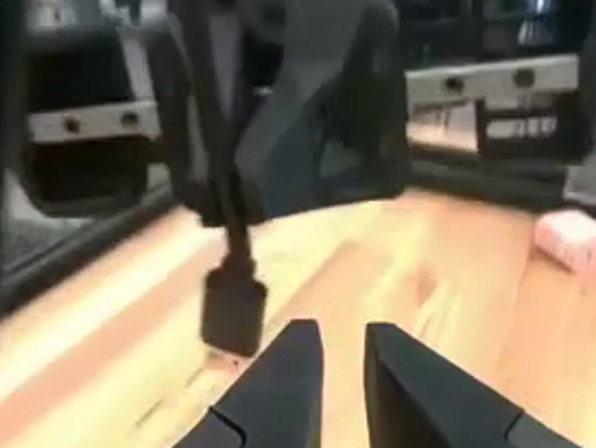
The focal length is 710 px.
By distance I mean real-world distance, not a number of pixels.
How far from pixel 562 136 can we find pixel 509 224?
0.364 meters

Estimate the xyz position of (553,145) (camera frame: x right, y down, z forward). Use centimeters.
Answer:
(7.9, -2.4, 22.0)

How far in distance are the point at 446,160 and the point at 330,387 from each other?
32.2 cm

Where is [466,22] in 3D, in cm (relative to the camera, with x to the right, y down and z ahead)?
(5.0, -5.9, 21.2)

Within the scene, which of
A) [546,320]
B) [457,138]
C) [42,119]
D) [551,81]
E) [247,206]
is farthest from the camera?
[457,138]

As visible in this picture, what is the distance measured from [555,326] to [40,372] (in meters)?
0.307

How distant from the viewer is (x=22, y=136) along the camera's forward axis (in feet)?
0.768

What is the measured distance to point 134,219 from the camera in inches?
20.78

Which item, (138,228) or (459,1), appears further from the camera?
(138,228)

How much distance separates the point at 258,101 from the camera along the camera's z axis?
20.2cm

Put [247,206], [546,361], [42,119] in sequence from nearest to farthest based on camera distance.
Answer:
[247,206] < [42,119] < [546,361]

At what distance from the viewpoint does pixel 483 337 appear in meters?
0.428

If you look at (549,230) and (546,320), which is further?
(549,230)

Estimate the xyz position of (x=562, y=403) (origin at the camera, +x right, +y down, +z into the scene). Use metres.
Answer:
(0.140, 0.095, 0.377)

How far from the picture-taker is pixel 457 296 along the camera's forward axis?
0.469m

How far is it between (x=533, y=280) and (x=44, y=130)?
1.197 ft

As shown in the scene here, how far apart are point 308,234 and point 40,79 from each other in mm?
325

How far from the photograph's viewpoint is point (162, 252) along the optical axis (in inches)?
19.71

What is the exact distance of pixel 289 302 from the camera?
17.81 inches

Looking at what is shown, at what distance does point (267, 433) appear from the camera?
0.068 m

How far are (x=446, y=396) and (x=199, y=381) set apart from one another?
0.314m

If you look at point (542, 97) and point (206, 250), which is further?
point (206, 250)

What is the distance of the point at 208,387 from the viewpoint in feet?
1.220
